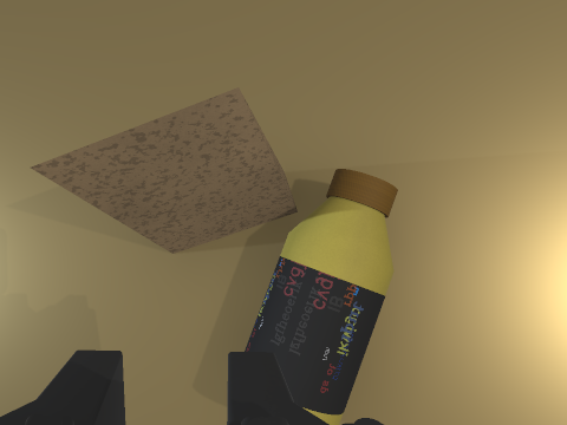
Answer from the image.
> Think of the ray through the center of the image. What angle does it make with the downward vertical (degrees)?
10 deg.
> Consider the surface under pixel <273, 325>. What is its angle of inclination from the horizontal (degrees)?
38 deg.
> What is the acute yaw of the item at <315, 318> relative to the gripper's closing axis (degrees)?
70 deg.
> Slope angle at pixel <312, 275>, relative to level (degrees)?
16 deg.
